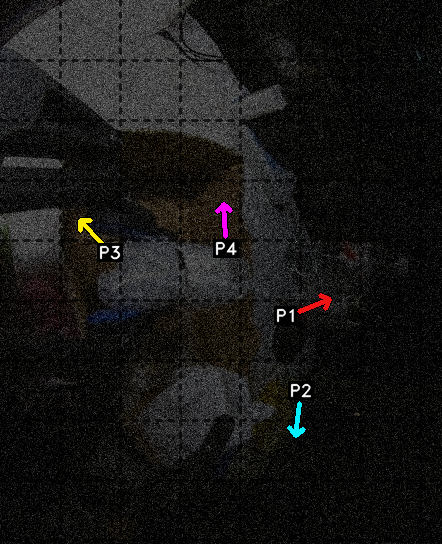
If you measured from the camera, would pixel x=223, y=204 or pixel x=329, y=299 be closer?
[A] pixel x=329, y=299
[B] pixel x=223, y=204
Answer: B
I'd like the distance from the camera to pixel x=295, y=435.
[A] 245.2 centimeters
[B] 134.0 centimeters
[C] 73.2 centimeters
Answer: B
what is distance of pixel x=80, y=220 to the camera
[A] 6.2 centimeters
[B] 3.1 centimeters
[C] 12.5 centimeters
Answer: C
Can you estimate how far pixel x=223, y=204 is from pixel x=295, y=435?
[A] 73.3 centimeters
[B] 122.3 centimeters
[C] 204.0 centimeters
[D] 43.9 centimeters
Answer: C
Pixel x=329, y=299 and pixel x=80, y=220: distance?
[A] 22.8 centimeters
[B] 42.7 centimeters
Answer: B
